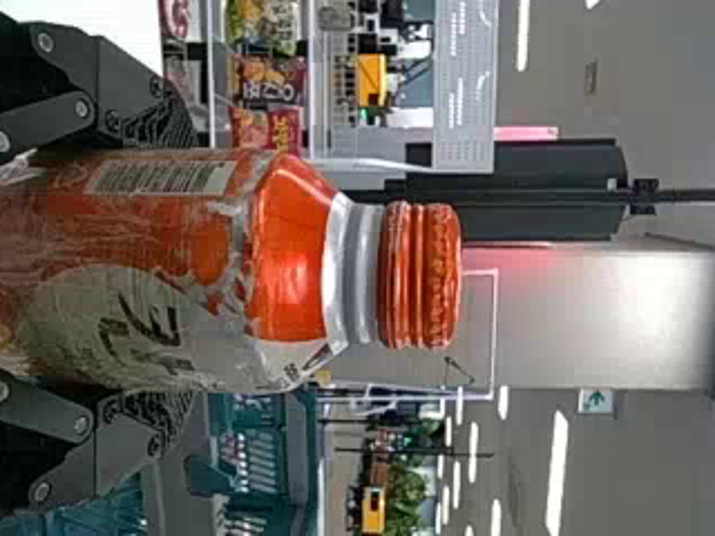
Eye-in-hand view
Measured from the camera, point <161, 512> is 0.322 metres away.
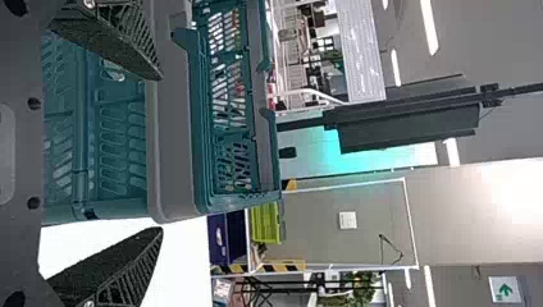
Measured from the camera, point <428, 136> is 1.488 metres away.
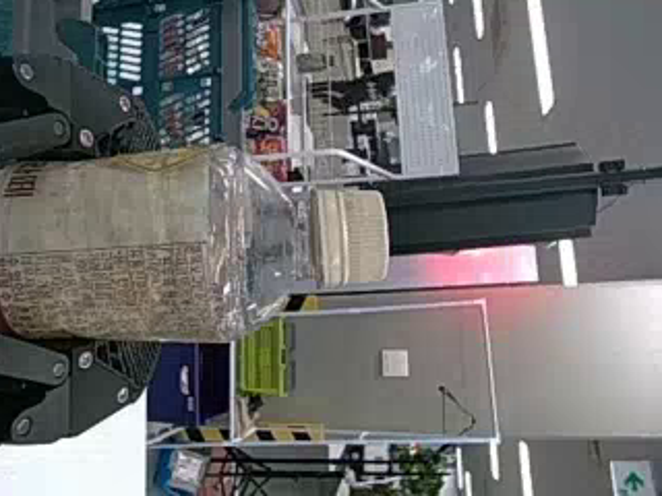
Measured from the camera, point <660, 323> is 2.023 metres away.
